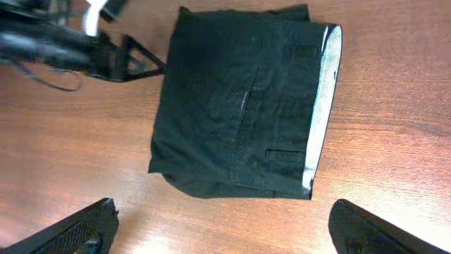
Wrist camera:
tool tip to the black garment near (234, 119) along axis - 27.6 centimetres
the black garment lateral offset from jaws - 1.6 centimetres to the right
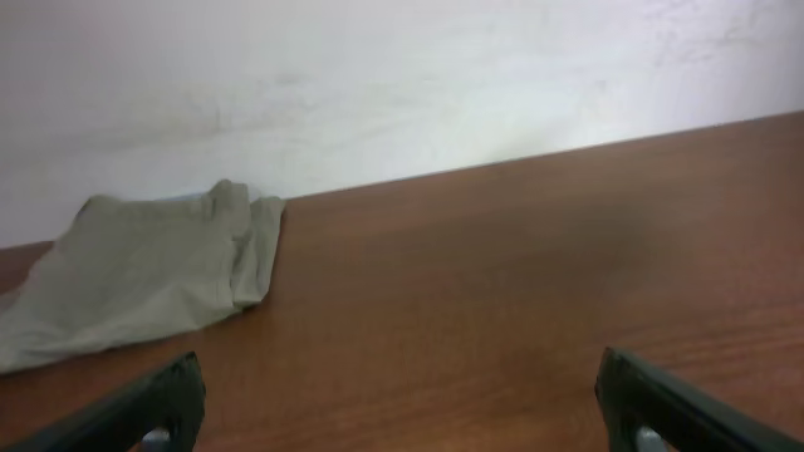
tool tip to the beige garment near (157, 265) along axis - 29.8 centimetres
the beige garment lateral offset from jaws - 26.2 centimetres to the left
